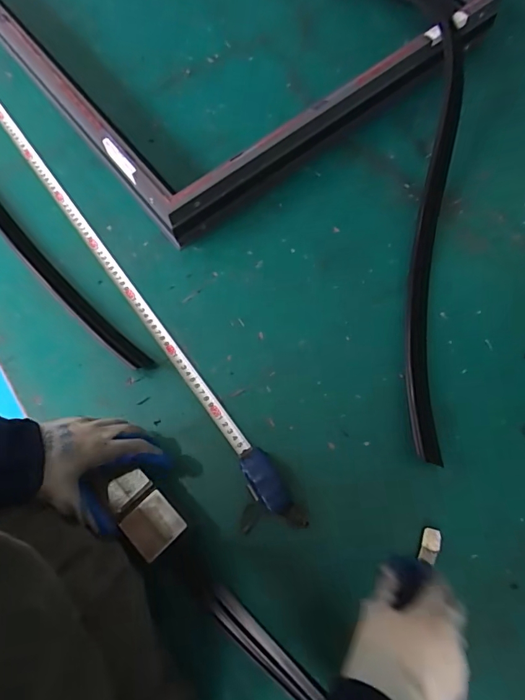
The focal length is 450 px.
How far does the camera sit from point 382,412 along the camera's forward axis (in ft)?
1.780

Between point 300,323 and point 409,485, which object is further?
point 300,323

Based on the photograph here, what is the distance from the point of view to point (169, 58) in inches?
29.24

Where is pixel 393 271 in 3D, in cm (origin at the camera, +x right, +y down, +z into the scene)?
(17.6, -10.5, 61.0)

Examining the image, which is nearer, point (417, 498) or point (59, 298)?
point (417, 498)

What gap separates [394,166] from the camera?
2.167 ft

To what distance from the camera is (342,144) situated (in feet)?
2.211

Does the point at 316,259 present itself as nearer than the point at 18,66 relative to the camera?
Yes

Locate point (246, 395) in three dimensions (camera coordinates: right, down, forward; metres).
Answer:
(-0.020, 0.056, 0.558)

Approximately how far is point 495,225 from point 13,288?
0.665 metres

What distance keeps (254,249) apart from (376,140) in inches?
9.96

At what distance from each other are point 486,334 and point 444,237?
0.144 meters

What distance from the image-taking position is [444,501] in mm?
499

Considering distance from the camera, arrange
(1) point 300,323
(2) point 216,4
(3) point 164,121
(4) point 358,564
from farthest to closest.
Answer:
1. (2) point 216,4
2. (3) point 164,121
3. (1) point 300,323
4. (4) point 358,564

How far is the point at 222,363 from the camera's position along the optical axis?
0.571 meters

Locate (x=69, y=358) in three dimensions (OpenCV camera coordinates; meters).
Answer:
(-0.247, 0.011, 0.581)

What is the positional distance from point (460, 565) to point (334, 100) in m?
0.588

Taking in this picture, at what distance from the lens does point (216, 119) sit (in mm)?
718

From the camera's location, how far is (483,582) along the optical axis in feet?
1.558

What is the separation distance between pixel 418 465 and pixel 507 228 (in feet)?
1.164

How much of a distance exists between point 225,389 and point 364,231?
291 mm

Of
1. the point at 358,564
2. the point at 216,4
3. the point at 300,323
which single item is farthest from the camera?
the point at 216,4

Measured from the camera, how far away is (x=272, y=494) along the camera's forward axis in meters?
0.479
